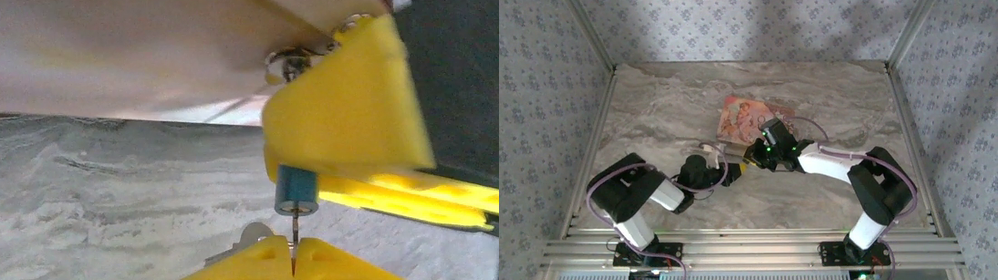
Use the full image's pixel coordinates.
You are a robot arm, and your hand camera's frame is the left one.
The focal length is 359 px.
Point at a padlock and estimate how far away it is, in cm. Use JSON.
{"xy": [295, 190], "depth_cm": 8.7}
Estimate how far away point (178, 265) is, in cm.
12.9
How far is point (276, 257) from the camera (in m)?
0.080
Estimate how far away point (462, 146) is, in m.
0.062
